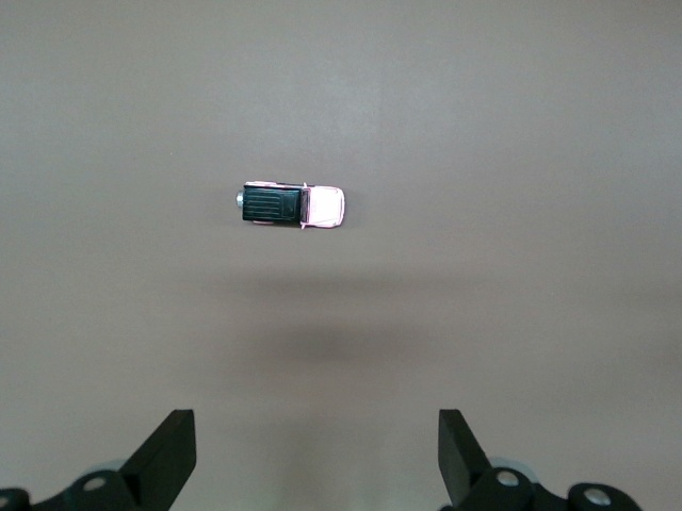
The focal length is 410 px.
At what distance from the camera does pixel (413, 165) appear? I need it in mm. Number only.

529

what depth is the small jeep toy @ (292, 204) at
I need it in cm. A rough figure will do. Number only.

50

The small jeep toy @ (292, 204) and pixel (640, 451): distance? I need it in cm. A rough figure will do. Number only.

62

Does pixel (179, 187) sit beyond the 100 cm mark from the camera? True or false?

false

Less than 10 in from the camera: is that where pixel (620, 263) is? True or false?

false

